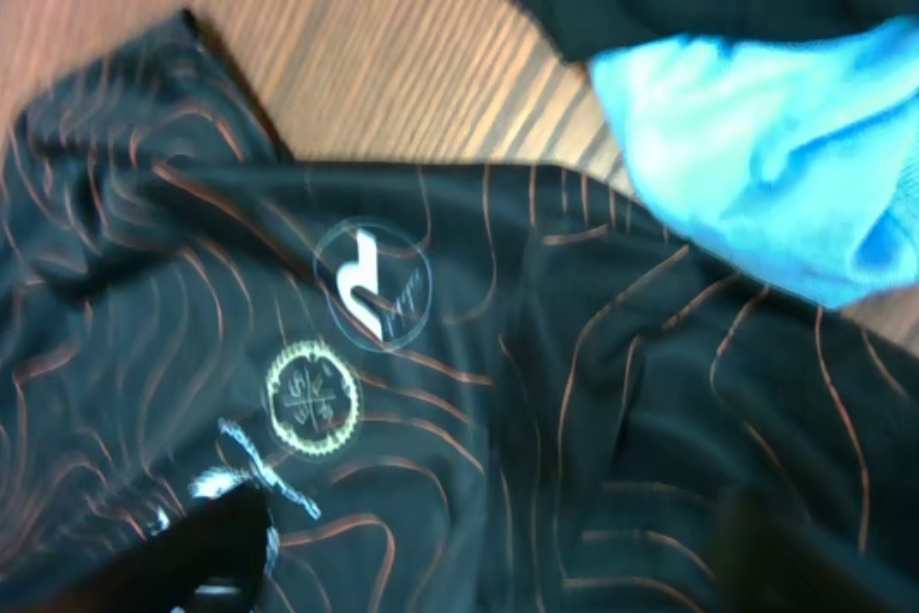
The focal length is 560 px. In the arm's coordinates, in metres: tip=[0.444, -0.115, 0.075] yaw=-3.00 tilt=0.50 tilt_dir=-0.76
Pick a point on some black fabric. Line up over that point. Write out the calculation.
Black fabric: at (493, 454)
Spot straight below the gripper: (576, 409)
Offset right in the picture ≈ -0.027 m
Offset up in the picture ≈ -0.016 m
Picture right, in the arm's axes = (cos(yaw), sin(yaw)) = (cos(-3.00), sin(-3.00)) = (-0.990, -0.141)
Picture up, in the arm's axes = (-sin(yaw), cos(yaw)) = (0.141, -0.990)
Move = offset right * picture right + offset up * picture up = -0.027 * (-0.990, -0.141) + (-0.016) * (0.141, -0.990) = (0.024, 0.020) m
Goal = tip + move = (0.444, -0.115) + (0.024, 0.020) = (0.468, -0.095) m
Distance to move = sqrt(0.024^2 + 0.020^2) = 0.031 m
Lined up already (within 0.02 m)? 0.031 >= 0.02, so no
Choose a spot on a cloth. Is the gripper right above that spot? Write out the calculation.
Cloth: at (792, 162)
Spot straight below the gripper: (576, 409)
Offset right in the picture ≈ 0.054 m
Offset up in the picture ≈ 0.068 m
Picture right, in the arm's axes = (cos(yaw), sin(yaw)) = (cos(-3.00), sin(-3.00)) = (-0.990, -0.141)
Picture up, in the arm's axes = (-sin(yaw), cos(yaw)) = (0.141, -0.990)
Move = offset right * picture right + offset up * picture up = 0.054 * (-0.990, -0.141) + 0.068 * (0.141, -0.990) = (-0.044, -0.075) m
Goal = tip + move = (0.444, -0.115) + (-0.044, -0.075) = (0.400, -0.190) m
Distance to move = sqrt((-0.044)^2 + (-0.075)^2) = 0.087 m
Lined up (within 0.02 m)? 0.087 >= 0.02, so no
